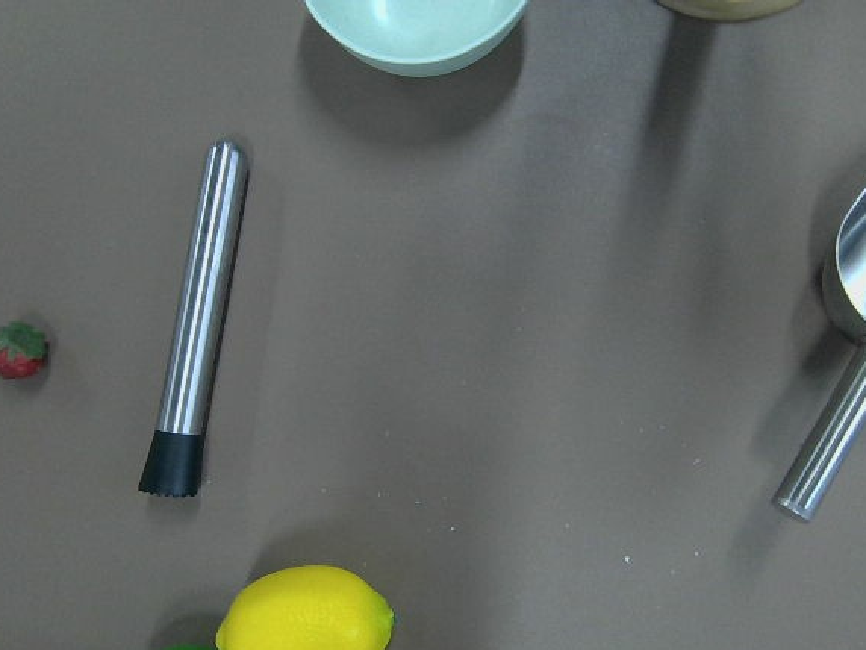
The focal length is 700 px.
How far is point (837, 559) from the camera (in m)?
0.372
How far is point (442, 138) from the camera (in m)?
0.411
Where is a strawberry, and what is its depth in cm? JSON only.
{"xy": [17, 349], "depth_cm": 40.2}
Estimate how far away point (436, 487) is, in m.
0.397
